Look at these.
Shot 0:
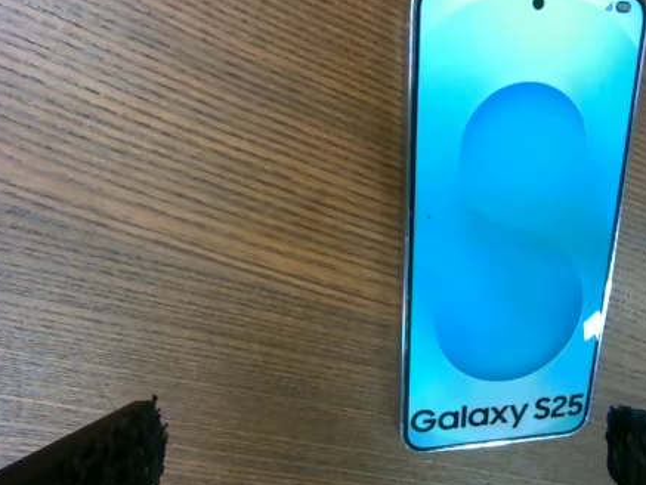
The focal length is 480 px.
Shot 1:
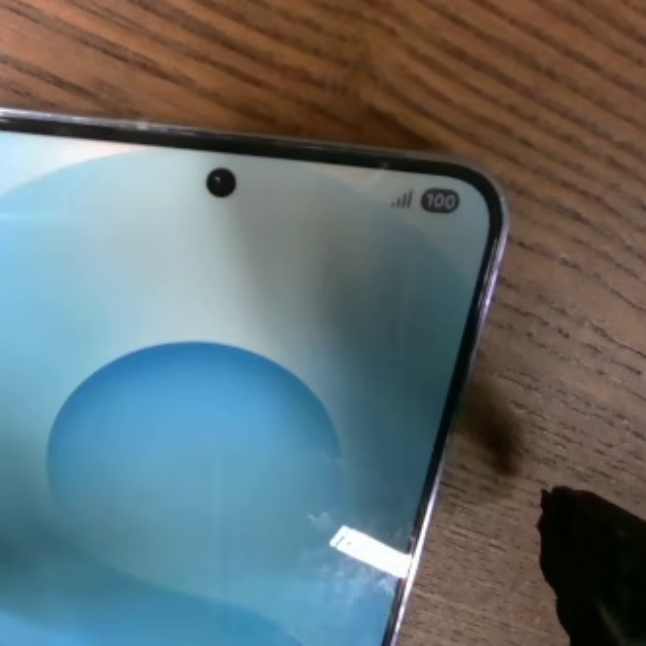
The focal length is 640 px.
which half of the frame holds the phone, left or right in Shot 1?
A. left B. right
A
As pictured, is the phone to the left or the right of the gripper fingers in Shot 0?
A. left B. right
B
